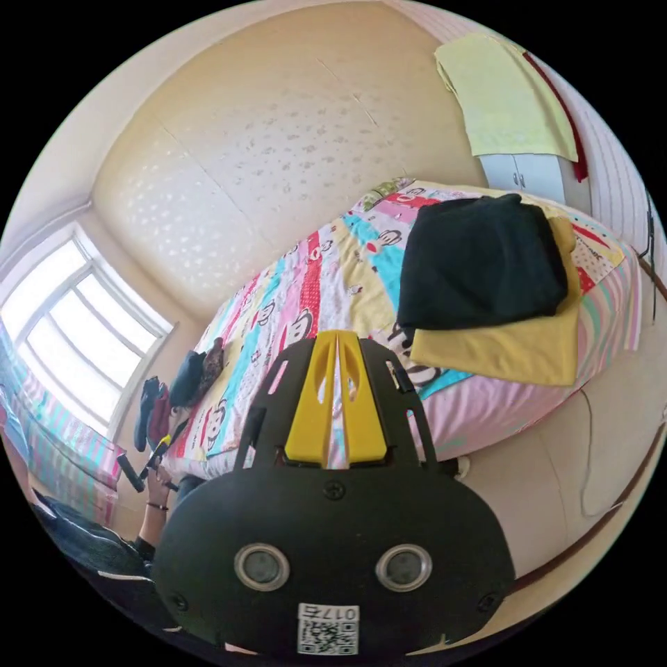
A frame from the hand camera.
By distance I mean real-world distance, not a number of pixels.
Straight-line distance, point <440, 196> to point <422, 378>: 796 millimetres.
From the viewpoint of this photo, point <180, 394> is 637 millimetres away.
The camera depth at point <224, 326> is 1171 millimetres.
From the viewpoint of this photo, point <422, 378> is 245 millimetres away.
In this image, the depth of point <307, 216> is roughly 1263 millimetres.
The camera sees point <228, 419> at a depth of 470 millimetres.
Looking through the camera, point <440, 196> is about 599 millimetres away.
The range from the camera to point <361, 297> is 485 millimetres.
